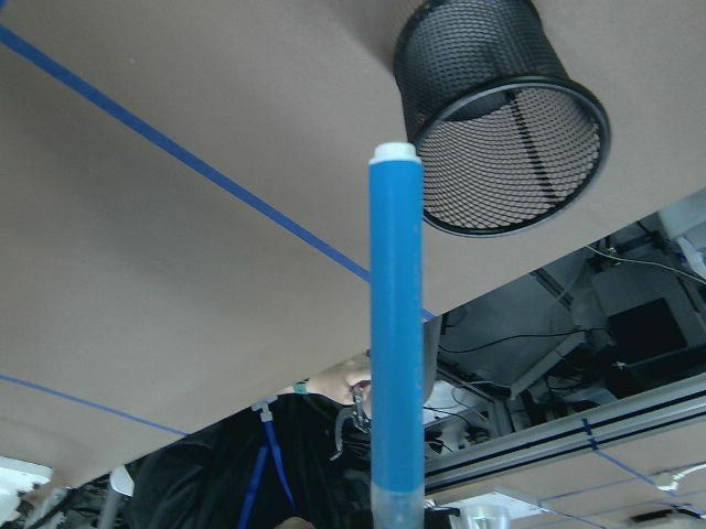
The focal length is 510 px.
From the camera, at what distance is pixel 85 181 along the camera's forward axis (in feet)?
1.135

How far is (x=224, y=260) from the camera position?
1.366 ft

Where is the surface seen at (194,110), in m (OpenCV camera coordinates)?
(-0.096, -0.092, 0.307)

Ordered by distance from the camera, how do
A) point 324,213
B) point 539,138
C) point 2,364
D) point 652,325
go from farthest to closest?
point 652,325 > point 2,364 > point 324,213 > point 539,138

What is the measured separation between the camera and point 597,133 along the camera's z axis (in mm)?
215

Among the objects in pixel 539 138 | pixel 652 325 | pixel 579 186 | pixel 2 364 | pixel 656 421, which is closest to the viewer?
pixel 579 186

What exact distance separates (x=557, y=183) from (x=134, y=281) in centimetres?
34.3

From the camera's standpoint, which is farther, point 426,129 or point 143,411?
point 143,411

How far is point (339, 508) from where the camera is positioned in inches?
38.52

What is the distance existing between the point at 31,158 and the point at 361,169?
215 mm

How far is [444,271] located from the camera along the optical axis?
431mm

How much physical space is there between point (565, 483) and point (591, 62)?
38.40 inches

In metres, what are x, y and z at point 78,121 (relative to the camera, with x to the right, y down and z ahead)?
(-0.167, -0.086, 0.310)

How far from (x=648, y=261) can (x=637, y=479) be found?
0.599 m

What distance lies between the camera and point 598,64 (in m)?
0.294

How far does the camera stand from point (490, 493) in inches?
40.38

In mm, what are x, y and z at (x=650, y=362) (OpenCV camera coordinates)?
(723, 242, 1235)

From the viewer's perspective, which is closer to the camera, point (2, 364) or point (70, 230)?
point (70, 230)

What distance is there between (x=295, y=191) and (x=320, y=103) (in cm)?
7.4

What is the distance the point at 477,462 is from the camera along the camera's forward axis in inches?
39.99

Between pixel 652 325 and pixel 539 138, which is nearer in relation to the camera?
pixel 539 138

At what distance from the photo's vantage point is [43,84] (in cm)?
29.0

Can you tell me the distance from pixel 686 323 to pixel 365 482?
2.795ft
